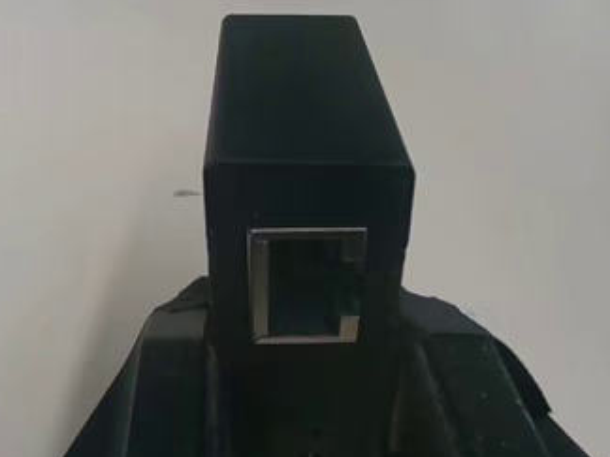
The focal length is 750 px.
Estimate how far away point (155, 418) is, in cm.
6.7
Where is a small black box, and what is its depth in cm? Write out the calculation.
Pixel: (304, 196)
Endpoints: (209, 283), (400, 283)
Span in pixels = 400 - 209 = 191 px
Actual span ~ 1.9 cm
Distance from the camera = focal length * actual span / span in pixels = 750 * 1.9 / 191 = 7.5 cm
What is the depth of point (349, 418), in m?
0.080
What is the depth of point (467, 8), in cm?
26.2
